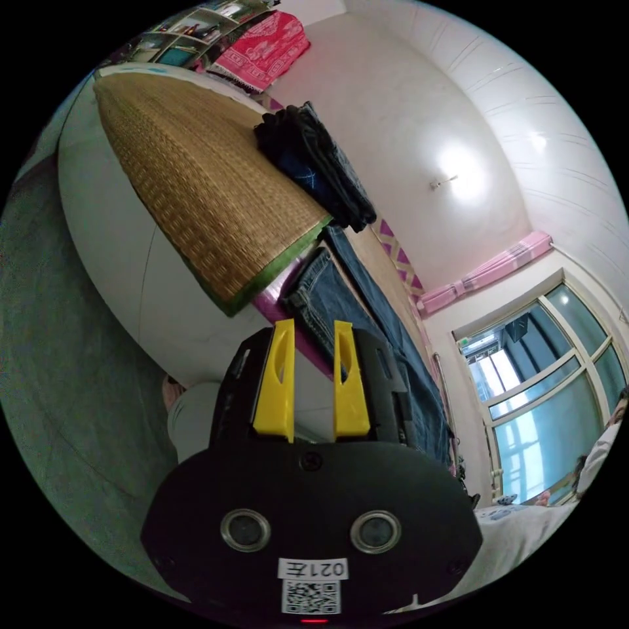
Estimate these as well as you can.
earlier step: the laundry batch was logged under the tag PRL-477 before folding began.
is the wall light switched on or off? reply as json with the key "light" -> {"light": "on"}
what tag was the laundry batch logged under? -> the laundry batch was logged under the tag PRL-477.
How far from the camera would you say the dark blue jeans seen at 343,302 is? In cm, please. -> 34.8 cm
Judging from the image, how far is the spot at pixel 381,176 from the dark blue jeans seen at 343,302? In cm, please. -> 241.3 cm
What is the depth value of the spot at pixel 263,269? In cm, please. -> 23.5 cm
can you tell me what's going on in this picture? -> a black gripper with yellow fingers is held near some denim clothes, with a woven mat beside them and a window off to the right.
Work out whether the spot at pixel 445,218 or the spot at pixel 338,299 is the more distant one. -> the spot at pixel 445,218
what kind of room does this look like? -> a bedroom
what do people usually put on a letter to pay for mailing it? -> a postage stamp
